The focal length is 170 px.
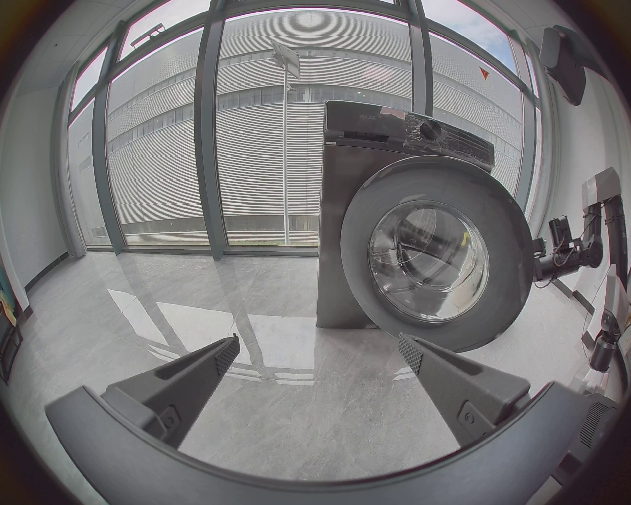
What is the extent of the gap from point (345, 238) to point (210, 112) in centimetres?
127.7

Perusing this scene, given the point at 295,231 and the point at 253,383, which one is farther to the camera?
the point at 295,231

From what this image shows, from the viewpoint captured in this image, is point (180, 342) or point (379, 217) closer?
point (379, 217)

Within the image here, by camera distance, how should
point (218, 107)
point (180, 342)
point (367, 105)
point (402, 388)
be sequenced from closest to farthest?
1. point (367, 105)
2. point (402, 388)
3. point (180, 342)
4. point (218, 107)

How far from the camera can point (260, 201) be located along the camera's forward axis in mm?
1206

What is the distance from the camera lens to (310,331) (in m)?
0.719

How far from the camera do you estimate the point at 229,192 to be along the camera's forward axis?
1169 millimetres

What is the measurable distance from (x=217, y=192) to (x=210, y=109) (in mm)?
608

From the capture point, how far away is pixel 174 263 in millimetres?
1175

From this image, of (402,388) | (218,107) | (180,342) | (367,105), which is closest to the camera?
(367,105)

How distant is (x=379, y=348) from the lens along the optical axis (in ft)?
2.095

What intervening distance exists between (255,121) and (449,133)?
112.0 cm

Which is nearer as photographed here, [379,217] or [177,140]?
[379,217]

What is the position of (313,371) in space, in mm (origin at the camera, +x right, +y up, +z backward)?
(-7, -438, -555)

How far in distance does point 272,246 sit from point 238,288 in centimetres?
48.4

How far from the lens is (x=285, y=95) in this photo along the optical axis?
0.858m

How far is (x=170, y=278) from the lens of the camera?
993 mm

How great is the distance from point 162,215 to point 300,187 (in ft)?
4.203

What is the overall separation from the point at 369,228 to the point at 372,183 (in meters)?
0.125

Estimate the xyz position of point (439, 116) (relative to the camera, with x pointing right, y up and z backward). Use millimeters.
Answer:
(869, 949, -825)

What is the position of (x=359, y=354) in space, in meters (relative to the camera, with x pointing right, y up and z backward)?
(0.177, -0.413, -0.615)

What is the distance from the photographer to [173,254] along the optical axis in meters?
1.299

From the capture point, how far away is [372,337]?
689 millimetres
